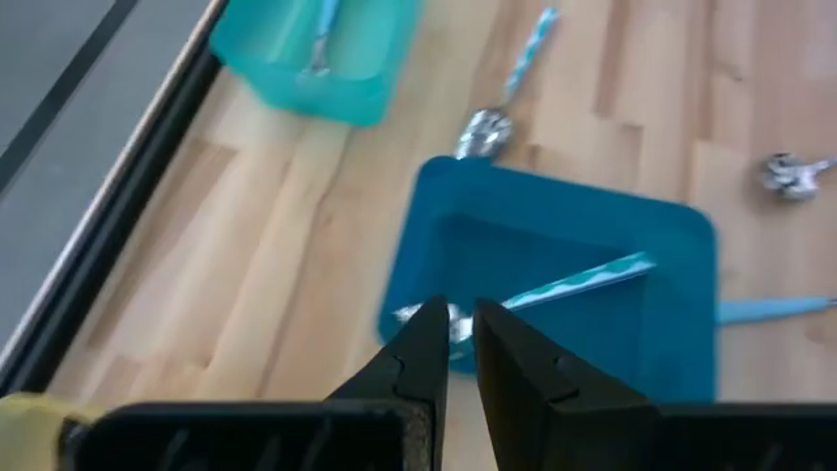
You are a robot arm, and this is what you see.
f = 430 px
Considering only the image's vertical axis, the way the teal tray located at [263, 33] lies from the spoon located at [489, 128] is up.
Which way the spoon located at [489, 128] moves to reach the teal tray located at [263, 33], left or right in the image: left.
